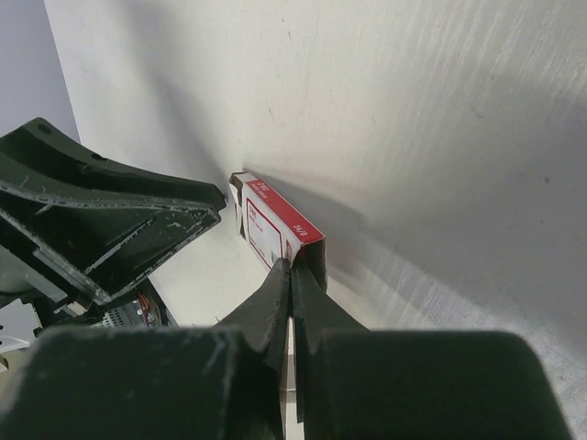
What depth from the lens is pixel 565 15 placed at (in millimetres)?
74

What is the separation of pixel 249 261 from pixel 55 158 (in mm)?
128

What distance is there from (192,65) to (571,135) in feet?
0.639

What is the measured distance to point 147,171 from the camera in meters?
0.221

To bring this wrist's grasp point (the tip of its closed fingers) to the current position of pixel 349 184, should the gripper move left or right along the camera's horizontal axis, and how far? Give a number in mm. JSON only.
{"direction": "right", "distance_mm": 23}

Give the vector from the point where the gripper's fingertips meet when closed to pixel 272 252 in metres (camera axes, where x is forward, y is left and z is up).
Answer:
(0.010, 0.008, 0.004)

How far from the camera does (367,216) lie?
0.138 metres

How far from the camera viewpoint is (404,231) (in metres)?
0.125

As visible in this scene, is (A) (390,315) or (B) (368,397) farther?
(A) (390,315)

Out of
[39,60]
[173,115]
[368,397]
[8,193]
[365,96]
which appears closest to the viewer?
[368,397]

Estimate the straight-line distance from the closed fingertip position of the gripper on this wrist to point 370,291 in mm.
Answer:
35

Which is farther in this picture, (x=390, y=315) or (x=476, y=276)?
(x=390, y=315)

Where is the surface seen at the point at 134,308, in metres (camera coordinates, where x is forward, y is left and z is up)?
(0.567, 0.257, -0.137)

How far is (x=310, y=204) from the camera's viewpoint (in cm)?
16.3

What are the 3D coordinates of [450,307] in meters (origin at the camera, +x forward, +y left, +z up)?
(0.120, -0.053, -0.029)

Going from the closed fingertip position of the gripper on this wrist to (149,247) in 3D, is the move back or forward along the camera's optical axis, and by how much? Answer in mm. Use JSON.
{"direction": "forward", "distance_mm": 62}

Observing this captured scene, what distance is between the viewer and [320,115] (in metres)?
0.140

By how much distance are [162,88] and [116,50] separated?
10.3 cm

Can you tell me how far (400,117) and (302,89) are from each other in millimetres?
48

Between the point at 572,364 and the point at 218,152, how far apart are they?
0.626 ft

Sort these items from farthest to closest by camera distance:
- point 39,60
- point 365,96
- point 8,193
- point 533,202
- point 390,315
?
point 39,60 > point 8,193 > point 390,315 > point 365,96 > point 533,202

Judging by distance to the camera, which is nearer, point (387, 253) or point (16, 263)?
point (387, 253)

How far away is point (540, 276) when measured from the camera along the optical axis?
94mm

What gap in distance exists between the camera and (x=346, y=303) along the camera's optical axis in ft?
0.541

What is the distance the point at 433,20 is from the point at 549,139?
4.3 cm

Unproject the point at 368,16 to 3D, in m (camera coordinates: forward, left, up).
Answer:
(0.110, -0.023, 0.064)

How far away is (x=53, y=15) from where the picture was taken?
0.473 metres
